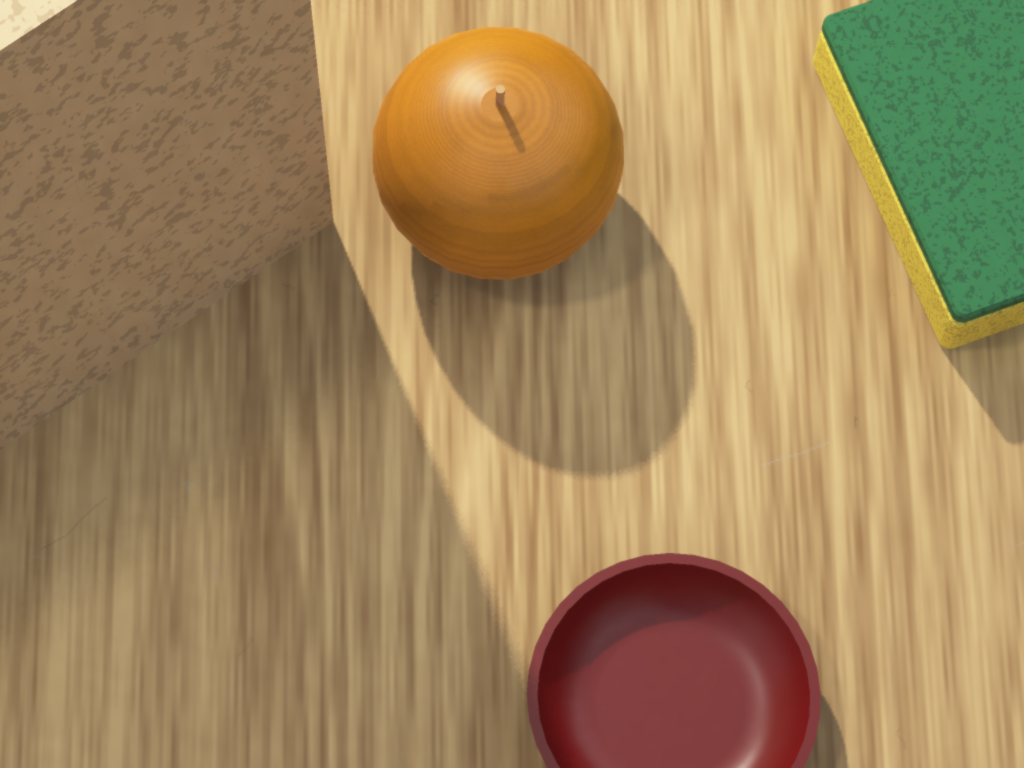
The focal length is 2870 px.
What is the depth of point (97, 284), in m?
0.793
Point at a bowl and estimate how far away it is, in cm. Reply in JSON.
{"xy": [673, 672], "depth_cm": 82.4}
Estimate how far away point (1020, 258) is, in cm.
84.1
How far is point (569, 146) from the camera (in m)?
0.814
